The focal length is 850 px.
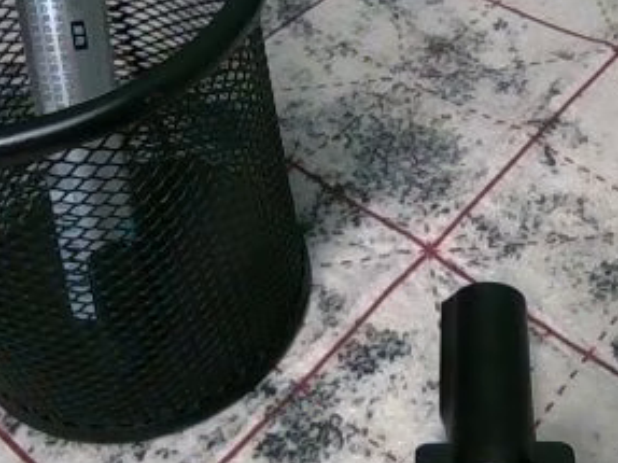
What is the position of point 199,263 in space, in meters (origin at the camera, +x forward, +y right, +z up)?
(0.173, -0.021, -0.006)

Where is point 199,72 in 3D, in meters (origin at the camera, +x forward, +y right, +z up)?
(0.137, -0.017, 0.025)

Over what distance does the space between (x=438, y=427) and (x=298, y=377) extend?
1.41 inches

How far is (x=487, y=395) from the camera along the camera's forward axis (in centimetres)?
16.2

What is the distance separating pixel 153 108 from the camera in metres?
0.133

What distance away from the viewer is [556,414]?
19.3cm

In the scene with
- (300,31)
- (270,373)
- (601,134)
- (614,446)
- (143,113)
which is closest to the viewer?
(143,113)

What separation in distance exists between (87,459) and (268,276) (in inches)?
2.25

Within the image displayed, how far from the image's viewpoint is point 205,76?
139 mm

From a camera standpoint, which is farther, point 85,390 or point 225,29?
point 85,390

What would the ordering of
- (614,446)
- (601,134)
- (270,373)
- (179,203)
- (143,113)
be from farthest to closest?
(601,134) > (270,373) > (614,446) > (179,203) > (143,113)

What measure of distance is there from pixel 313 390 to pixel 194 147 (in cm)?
7.6

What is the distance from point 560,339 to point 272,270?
73 mm

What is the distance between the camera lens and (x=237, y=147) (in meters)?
0.166

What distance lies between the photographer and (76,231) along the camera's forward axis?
0.153m

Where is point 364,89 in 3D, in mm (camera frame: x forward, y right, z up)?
(268, 18, 45)

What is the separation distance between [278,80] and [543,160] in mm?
89

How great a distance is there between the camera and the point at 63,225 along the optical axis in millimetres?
150

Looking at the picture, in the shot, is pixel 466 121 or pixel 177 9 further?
pixel 466 121

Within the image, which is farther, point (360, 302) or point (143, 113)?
point (360, 302)

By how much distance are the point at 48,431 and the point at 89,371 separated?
0.032 meters

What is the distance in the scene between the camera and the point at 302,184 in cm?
24.6

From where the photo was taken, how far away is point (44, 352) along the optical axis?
17.6 centimetres
